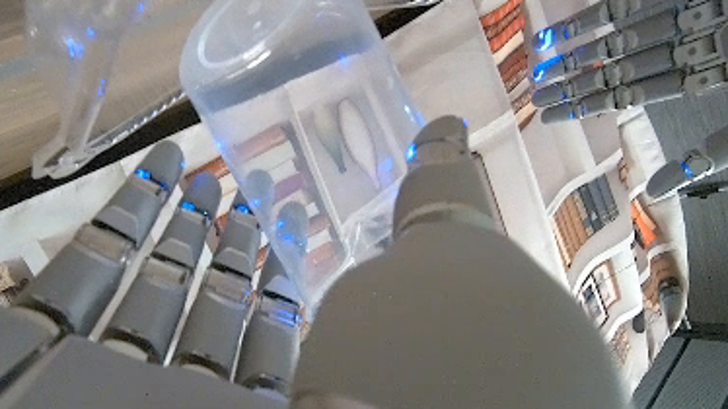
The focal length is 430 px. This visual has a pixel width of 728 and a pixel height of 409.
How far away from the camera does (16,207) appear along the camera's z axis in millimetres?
345

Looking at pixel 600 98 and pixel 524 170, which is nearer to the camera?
pixel 600 98

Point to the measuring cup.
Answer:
[294,78]

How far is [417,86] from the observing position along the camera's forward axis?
0.697 m

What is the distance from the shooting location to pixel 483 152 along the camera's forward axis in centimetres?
75.4

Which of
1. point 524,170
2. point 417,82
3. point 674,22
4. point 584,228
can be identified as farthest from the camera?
point 584,228

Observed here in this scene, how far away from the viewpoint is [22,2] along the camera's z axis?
160mm

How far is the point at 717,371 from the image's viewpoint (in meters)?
1.956

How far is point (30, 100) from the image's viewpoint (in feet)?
0.790

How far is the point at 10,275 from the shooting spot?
1.111 ft

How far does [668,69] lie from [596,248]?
2.192ft

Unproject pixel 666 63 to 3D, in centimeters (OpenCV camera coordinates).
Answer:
(20.8, -8.9, 37.4)

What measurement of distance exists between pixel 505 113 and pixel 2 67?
706 millimetres

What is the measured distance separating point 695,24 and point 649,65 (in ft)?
0.099

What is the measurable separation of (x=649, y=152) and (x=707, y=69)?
0.826 metres

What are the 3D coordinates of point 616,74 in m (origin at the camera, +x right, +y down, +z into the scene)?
(0.186, -0.087, 0.392)

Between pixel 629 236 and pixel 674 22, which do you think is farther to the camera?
pixel 629 236

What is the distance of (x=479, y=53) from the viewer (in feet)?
2.480
